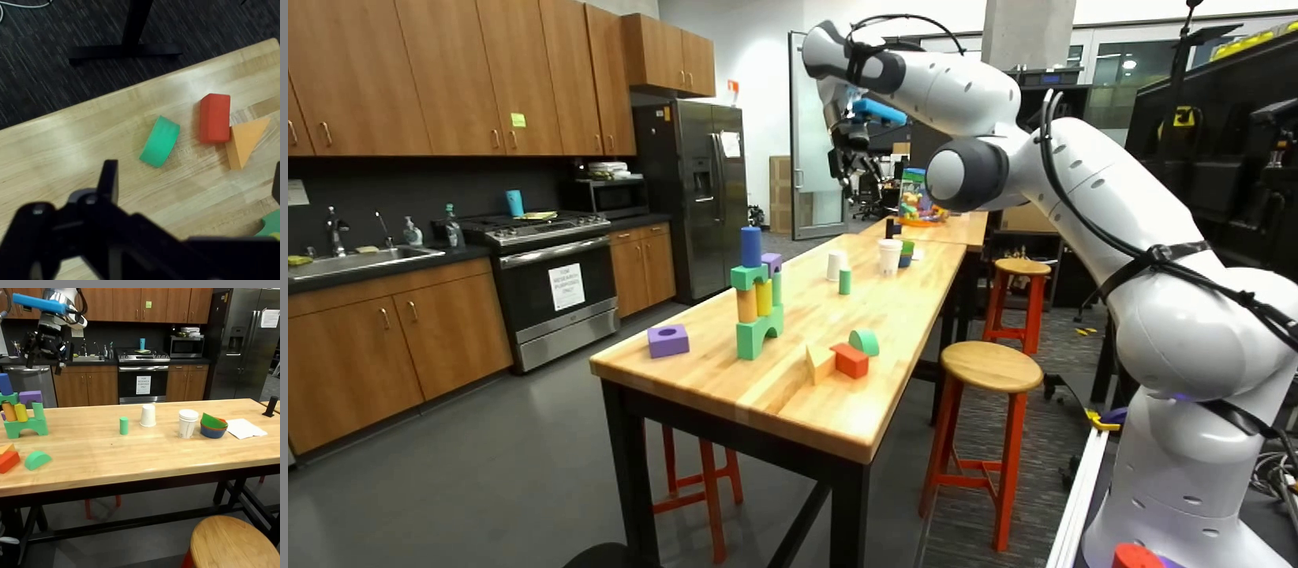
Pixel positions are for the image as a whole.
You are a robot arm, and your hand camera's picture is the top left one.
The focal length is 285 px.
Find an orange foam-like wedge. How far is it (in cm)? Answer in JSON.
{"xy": [247, 137], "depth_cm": 46.2}
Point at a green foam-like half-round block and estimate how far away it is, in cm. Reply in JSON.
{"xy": [160, 142], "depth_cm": 43.6}
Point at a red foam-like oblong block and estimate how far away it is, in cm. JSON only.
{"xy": [215, 119], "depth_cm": 45.4}
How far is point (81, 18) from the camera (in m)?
1.468
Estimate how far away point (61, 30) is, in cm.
144.3
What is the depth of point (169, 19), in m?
1.594
